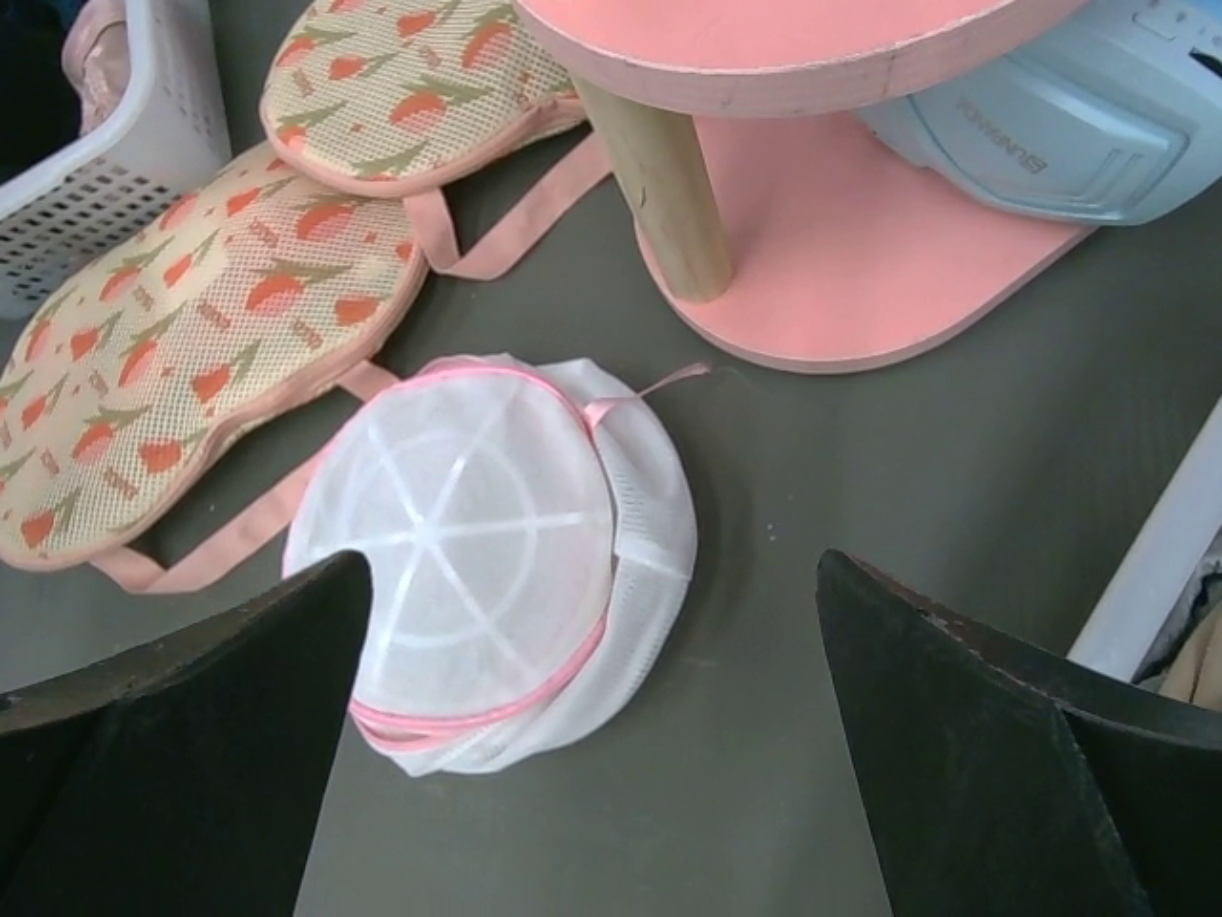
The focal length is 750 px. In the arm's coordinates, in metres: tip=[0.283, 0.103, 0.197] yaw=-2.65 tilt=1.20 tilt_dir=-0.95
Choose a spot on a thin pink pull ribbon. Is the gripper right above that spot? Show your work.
Thin pink pull ribbon: at (604, 407)
Spot straight below the gripper: (731, 640)
Offset right in the picture ~ -0.044 m
Offset up in the picture ~ 0.094 m
Picture right, in the arm's axes = (cos(yaw), sin(yaw)) = (cos(-2.65), sin(-2.65)) = (-0.882, -0.472)
Picture up, in the arm's axes = (-sin(yaw), cos(yaw)) = (0.472, -0.882)
Move = offset right * picture right + offset up * picture up = -0.044 * (-0.882, -0.472) + 0.094 * (0.472, -0.882) = (0.083, -0.062) m
New position = tip + move = (0.283, 0.103) + (0.083, -0.062) = (0.366, 0.041) m
Length of the move = sqrt(0.083**2 + (-0.062)**2) = 0.104 m
Lined up (within 0.02 m)? 0.104 >= 0.02, so no
